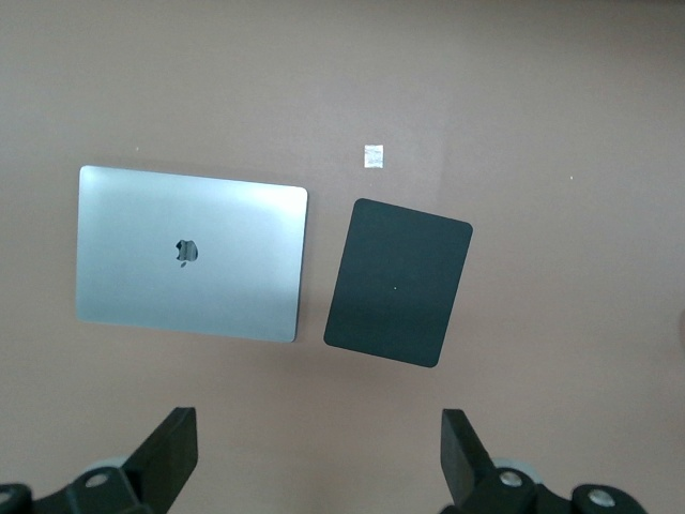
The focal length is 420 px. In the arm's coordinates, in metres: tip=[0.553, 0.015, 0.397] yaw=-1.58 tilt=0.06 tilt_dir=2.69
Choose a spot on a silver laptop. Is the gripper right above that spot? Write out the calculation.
Silver laptop: at (186, 254)
Where the gripper would land: (345, 266)
Error right in the picture ≈ -0.208 m
Error up in the picture ≈ 0.023 m
Picture right, in the arm's axes = (cos(yaw), sin(yaw)) = (cos(-1.58), sin(-1.58)) = (-0.009, -1.000)
Picture up, in the arm's axes = (-sin(yaw), cos(yaw)) = (1.000, -0.009)
Move = error right × picture right + error up × picture up = -0.208 × (-0.009, -1.000) + 0.023 × (1.000, -0.009) = (0.025, 0.208) m
Goal = tip + move = (0.553, 0.015) + (0.025, 0.208) = (0.578, 0.223) m
Distance to move = √(0.025² + 0.208²) = 0.209 m
Lined up (within 0.02 m)? 0.209 ≥ 0.02, so no
